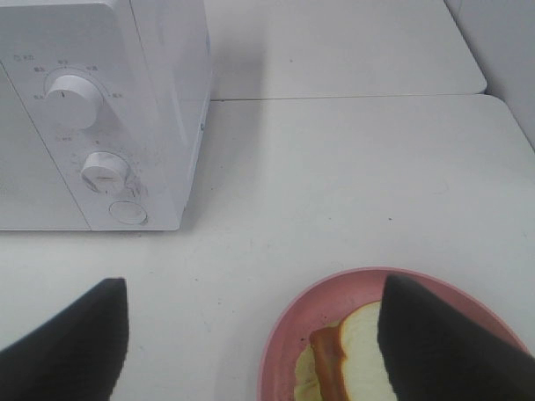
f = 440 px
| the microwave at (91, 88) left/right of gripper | left |
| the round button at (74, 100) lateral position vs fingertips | 0.122 meters left |
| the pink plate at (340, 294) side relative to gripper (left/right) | right |
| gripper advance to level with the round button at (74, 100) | 0.217 meters |
